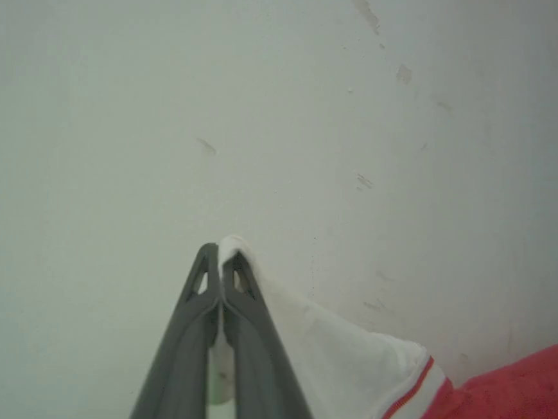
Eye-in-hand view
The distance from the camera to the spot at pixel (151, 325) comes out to 7.2 inches.
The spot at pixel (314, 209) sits 9.1 inches from the camera.
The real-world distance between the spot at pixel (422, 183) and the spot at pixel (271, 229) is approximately 5.2 inches.
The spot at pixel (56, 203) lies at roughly 6.8 inches from the camera.
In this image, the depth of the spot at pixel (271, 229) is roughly 8.6 inches.
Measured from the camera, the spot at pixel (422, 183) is 10.6 inches away.
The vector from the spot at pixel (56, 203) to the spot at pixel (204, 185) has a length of 3.6 inches.
